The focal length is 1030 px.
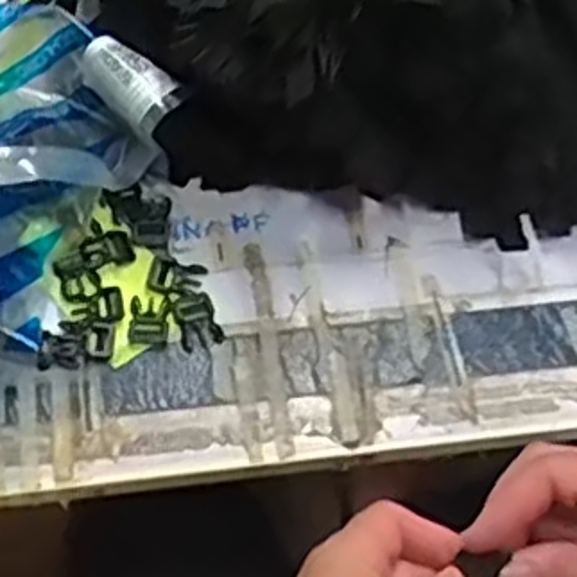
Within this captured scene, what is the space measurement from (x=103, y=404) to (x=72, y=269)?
8.5cm

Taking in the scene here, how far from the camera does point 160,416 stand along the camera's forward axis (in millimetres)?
543

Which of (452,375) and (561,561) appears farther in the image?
(452,375)

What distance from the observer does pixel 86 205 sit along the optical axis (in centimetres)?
57.4

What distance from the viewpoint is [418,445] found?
21.54 inches

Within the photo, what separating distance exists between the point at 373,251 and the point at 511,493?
220 millimetres

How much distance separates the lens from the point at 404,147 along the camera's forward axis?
580mm

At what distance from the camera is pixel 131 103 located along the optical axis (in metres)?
0.551

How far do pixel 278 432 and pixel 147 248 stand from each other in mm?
132

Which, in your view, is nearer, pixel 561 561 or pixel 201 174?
pixel 561 561

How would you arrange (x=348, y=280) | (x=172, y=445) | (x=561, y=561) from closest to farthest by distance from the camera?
1. (x=561, y=561)
2. (x=172, y=445)
3. (x=348, y=280)

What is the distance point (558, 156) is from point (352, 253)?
0.126m

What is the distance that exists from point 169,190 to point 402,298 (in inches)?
5.94

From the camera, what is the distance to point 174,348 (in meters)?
0.561

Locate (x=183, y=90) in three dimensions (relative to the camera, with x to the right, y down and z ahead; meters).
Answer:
(-0.057, -0.108, 0.552)

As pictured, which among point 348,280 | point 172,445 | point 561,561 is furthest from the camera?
point 348,280

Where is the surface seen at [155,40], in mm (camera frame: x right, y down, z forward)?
(-74, -138, 558)

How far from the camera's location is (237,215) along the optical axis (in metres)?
0.613

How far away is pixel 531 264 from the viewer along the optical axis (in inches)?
23.87

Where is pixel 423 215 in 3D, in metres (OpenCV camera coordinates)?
(0.080, -0.044, 0.619)

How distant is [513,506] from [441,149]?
22.7cm

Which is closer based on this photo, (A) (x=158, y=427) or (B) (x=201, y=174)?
(A) (x=158, y=427)

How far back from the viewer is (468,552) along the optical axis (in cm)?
42.8
